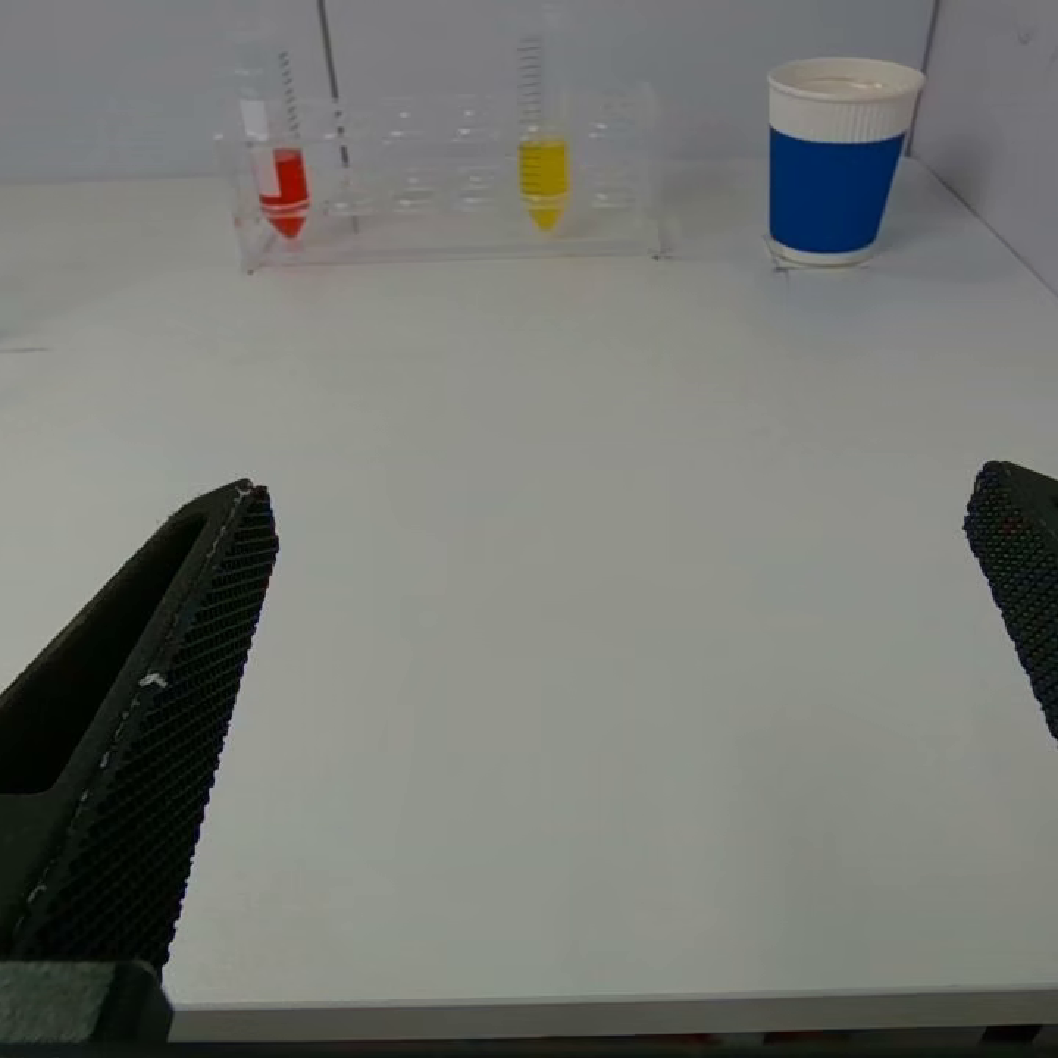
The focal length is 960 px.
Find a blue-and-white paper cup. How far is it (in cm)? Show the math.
Pixel: (844, 100)
Endpoints: (770, 161), (897, 161)
Span in the image = 897 - 770 = 127 px
Actual span ≈ 6.3 cm
Depth = focal length · actual span / span in the image = 960 · 6.3 / 127 = 47.6 cm
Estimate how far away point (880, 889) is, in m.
0.235
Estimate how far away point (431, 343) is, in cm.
46.7
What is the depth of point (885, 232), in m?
0.560
